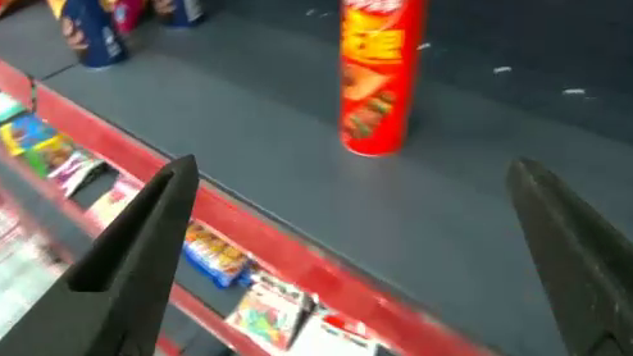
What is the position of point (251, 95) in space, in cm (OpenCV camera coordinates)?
(-7.8, -10.0, 51.2)

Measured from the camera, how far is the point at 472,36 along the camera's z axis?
0.48 m

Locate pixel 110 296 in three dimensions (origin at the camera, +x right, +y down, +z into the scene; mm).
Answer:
(-39, 22, 79)

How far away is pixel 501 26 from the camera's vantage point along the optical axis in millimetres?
460

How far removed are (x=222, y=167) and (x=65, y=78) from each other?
11.36 inches

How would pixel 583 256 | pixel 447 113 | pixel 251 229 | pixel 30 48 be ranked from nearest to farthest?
pixel 583 256, pixel 251 229, pixel 447 113, pixel 30 48

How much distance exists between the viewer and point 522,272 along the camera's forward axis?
1.083 ft

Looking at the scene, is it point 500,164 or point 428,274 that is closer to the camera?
point 428,274

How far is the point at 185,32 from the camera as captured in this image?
0.64 metres

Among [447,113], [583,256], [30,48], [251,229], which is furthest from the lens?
[30,48]

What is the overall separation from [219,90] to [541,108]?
37.7 centimetres

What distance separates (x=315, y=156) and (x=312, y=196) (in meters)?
0.06

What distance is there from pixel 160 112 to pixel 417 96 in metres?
0.30

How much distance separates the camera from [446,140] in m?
0.45

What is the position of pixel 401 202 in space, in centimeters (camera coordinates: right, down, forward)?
(7.8, 2.3, 38.4)

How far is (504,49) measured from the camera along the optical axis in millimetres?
469

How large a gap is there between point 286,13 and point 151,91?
0.777ft

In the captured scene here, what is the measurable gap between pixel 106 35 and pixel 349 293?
1.486 ft

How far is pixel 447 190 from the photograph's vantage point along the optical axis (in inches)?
15.55

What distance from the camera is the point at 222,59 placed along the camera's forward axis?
0.57 metres

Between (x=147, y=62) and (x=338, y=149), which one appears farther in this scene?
(x=147, y=62)

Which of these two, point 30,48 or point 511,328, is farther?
point 30,48

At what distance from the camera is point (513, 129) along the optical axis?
0.46m
